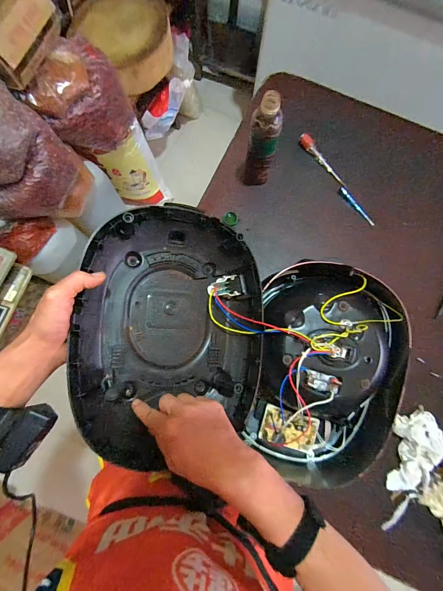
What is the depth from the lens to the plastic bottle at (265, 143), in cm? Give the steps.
Edges: (272, 89), (255, 186)
Actual span across the view ≈ 19.8 cm
Span in pixels = √((272 - 255)² + (186 - 89)²) = 98 px
Focal length ≈ 300 px
Distance = focal length · actual span / span in pixels = 300 · 19.8 / 98 = 60.6 cm
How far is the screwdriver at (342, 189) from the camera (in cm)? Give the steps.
Edges: (301, 136), (373, 225)
Actual span across the view ≈ 27.2 cm
Span in pixels = √((373 - 301)² + (225 - 136)²) = 114 px
Distance = focal length · actual span / span in pixels = 300 · 27.2 / 114 = 71.6 cm
